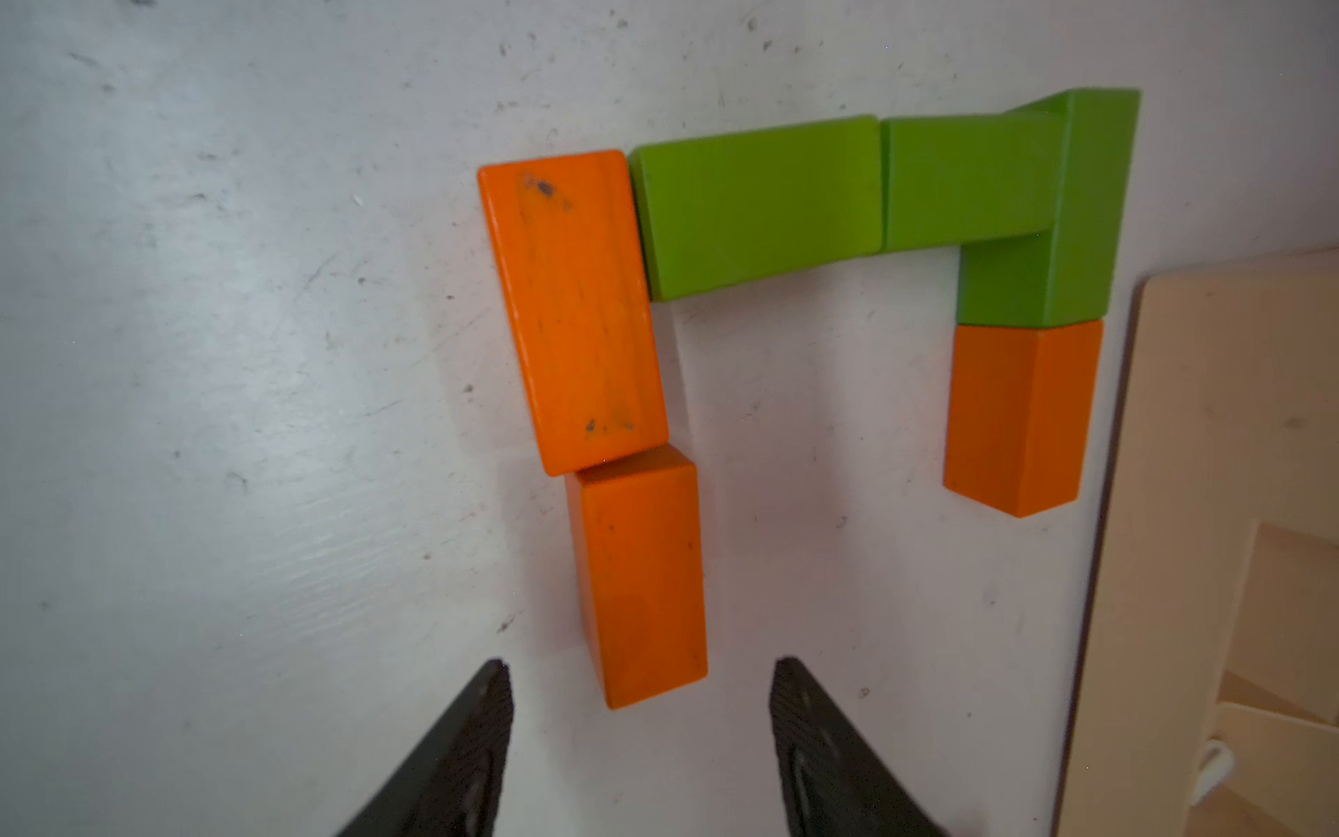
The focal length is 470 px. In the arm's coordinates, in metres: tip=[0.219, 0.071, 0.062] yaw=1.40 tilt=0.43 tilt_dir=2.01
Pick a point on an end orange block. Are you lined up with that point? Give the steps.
End orange block: pixel (639, 573)
Spot straight below the gripper: (617, 613)
Error right in the image ≈ 0.006 m
Error up in the image ≈ 0.009 m
Image right, in the arm's axes = (cos(yaw), sin(yaw)) = (cos(1.40), sin(1.40)) = (0.170, 0.985)
Image up, in the arm's axes = (-sin(yaw), cos(yaw)) = (-0.985, 0.170)
Move = error right × image right + error up × image up = 0.006 × (0.170, 0.985) + 0.009 × (-0.985, 0.170) = (-0.008, 0.007) m
New position = tip + move = (0.219, 0.071) + (-0.008, 0.007) = (0.211, 0.078) m
Distance to move = √((-0.008)² + 0.007²) = 0.011 m
Lined up (within 0.02 m)? 0.011 < 0.02, so yes
